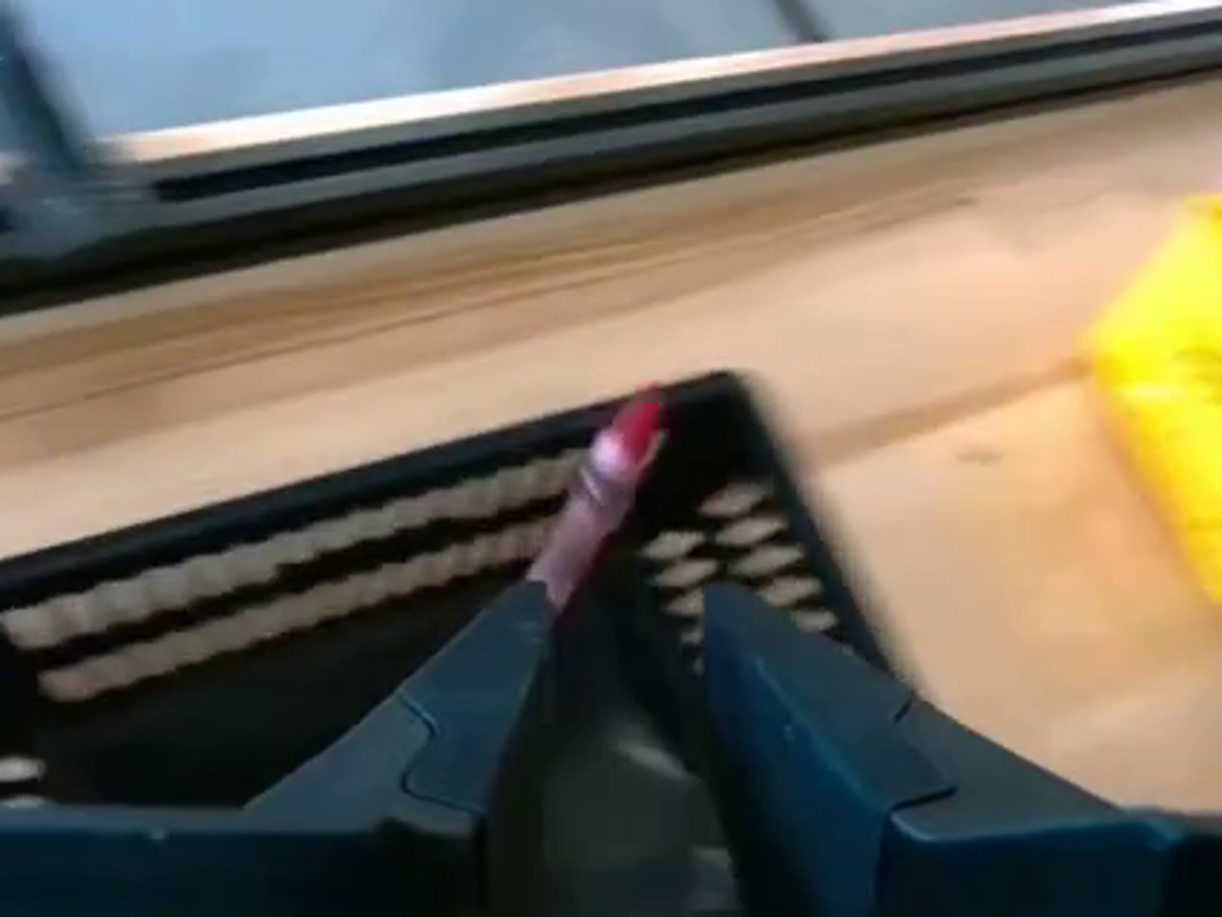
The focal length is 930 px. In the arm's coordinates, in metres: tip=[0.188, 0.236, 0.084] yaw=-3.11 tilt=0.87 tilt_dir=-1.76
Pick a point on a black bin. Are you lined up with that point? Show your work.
Black bin: pixel (171, 616)
Going straight down, the gripper lands at: (486, 772)
Gap right in the picture: about -0.062 m
Gap up in the picture: about 0.018 m
Picture right, in the arm's axes = (cos(yaw), sin(yaw)) = (cos(-3.11), sin(-3.11)) = (-1.000, -0.032)
Picture up, in the arm's axes = (-sin(yaw), cos(yaw)) = (0.032, -1.000)
Move = gap right * picture right + gap up * picture up = -0.062 * (-1.000, -0.032) + 0.018 * (0.032, -1.000) = (0.063, -0.016) m
New position = tip + move = (0.188, 0.236) + (0.063, -0.016) = (0.251, 0.220) m
Distance to move = sqrt(0.063^2 + (-0.016)^2) = 0.065 m
Lined up (within 0.02 m)? 0.065 >= 0.02, so no
